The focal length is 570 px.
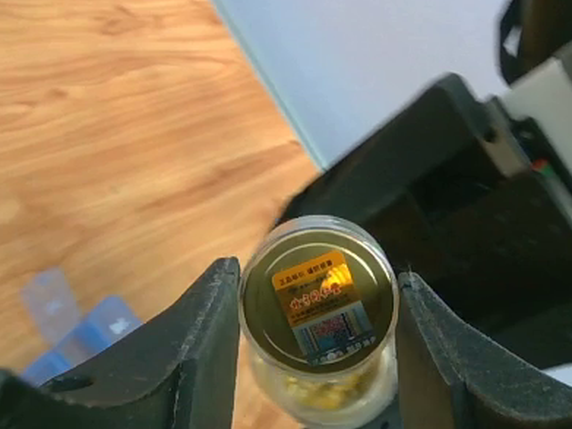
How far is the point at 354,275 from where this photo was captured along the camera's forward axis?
0.134m

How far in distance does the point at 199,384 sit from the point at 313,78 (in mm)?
691

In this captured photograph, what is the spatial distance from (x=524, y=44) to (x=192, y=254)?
1.057 feet

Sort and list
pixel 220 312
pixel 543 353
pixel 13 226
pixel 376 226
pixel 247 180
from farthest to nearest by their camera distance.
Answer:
1. pixel 247 180
2. pixel 13 226
3. pixel 376 226
4. pixel 543 353
5. pixel 220 312

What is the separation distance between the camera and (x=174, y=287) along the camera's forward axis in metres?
0.451

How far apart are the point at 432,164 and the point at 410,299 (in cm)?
6.6

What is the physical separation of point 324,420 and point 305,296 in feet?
0.158

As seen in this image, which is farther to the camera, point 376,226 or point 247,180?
point 247,180

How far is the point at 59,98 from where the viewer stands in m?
0.455

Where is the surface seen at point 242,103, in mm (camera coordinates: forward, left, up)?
(624, 46, 120)

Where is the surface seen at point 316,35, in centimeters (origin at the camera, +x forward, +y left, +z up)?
(71.8, -4.0, 22.5)

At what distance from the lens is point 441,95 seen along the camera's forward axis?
165 mm

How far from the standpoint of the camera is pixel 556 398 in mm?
68

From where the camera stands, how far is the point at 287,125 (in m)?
0.668

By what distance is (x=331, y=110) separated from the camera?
0.741 m

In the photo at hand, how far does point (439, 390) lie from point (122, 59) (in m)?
0.503

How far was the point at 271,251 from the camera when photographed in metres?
0.136

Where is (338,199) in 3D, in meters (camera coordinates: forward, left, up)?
(0.188, -0.018, 0.005)

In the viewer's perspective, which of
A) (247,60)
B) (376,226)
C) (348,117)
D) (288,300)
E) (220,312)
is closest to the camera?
(220,312)

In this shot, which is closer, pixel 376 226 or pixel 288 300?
pixel 288 300

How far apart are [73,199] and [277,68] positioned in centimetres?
40.8

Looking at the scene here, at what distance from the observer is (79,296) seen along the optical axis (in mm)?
393
